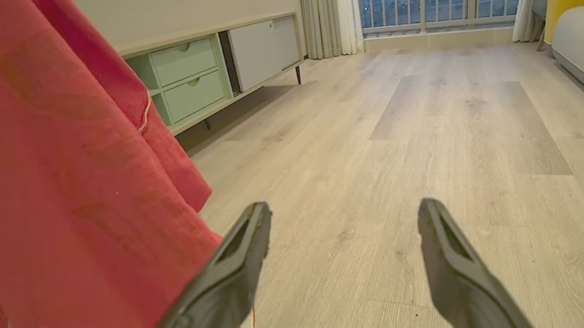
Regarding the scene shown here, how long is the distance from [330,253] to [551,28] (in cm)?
249.9

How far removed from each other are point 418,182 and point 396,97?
3.406ft

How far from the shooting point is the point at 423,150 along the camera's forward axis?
144.3cm

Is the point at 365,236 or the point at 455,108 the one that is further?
the point at 455,108

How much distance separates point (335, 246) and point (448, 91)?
1.496 meters

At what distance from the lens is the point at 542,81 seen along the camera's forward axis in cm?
195.7

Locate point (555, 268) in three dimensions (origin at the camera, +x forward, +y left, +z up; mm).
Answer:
(774, -588, -236)

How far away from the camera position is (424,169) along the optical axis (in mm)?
1300

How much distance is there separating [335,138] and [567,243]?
1.058 meters

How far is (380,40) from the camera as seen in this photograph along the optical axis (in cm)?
356.8

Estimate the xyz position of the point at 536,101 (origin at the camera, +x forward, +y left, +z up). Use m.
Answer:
(1.689, -1.201, 0.303)

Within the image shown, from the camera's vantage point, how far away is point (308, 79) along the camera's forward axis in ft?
9.564

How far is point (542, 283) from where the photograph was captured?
745mm

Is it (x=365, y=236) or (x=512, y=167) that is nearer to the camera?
(x=365, y=236)

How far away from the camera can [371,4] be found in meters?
3.635

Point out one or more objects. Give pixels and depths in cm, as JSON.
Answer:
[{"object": "wooden floor", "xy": [462, 130], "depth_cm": 154.4}]

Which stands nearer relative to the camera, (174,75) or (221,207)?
(221,207)

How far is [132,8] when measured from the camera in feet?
5.829
